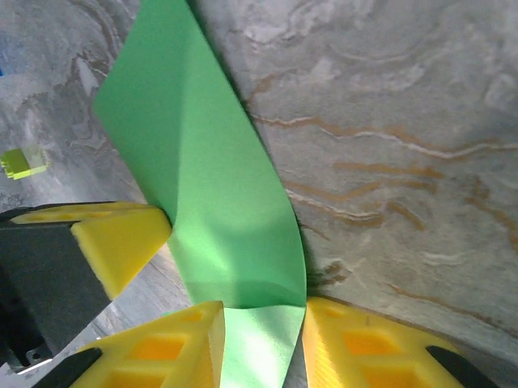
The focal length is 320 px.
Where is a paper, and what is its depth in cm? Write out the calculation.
Pixel: (167, 108)
Endpoints: (132, 27), (288, 364)
Span in pixels = √((288 - 132)² + (364 - 27)²) = 371 px
Actual span ≈ 13.3 cm
Depth = focal length · actual span / span in pixels = 320 · 13.3 / 371 = 11.5 cm
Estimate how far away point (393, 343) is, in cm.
6.6
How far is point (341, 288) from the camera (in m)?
0.09
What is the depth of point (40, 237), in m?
0.12
